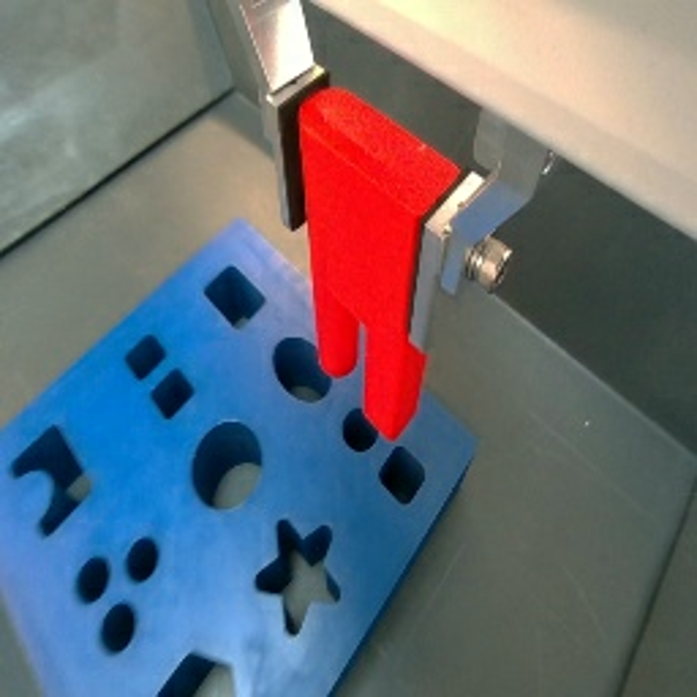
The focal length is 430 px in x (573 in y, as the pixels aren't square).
point (34, 298) depth from viewpoint: 14.9 inches
point (303, 532) z-depth: 9.3 inches
point (66, 83) depth estimate: 16.7 inches
which nearer point (458, 385) vs point (426, 243): point (426, 243)
range to point (540, 309): 13.6 inches
point (578, 385) distance from lens: 13.0 inches
